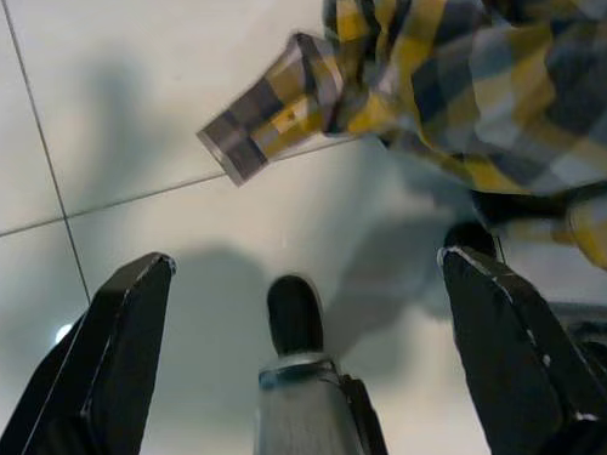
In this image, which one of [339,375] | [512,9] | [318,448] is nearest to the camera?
[318,448]

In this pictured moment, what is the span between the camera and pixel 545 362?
78mm

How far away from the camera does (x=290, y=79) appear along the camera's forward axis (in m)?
0.639

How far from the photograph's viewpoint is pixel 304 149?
65.9 cm

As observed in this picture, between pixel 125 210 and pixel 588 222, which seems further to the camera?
pixel 125 210

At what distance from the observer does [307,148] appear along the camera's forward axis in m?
0.659

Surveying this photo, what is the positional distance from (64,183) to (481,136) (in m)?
0.528

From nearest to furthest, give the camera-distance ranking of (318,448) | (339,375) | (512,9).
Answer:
1. (318,448)
2. (339,375)
3. (512,9)

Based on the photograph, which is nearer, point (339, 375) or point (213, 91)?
point (339, 375)

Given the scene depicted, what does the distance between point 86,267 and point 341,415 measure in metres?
0.493

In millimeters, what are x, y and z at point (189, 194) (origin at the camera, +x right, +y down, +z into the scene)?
(-154, -45, 658)

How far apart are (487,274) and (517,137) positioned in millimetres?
306

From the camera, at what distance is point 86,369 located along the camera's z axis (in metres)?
0.072

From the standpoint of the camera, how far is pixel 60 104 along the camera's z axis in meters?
0.633

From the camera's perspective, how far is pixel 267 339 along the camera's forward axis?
678 millimetres

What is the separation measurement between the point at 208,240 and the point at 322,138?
0.206 m

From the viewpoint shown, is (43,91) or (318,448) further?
(43,91)

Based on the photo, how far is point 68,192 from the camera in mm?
650

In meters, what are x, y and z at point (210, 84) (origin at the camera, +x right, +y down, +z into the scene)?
(-0.125, -0.192, 0.646)

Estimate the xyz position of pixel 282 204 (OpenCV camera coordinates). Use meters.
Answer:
(-0.030, -0.032, 0.665)

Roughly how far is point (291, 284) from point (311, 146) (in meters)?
0.186

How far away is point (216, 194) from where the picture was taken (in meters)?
0.659

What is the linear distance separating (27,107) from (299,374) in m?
0.531
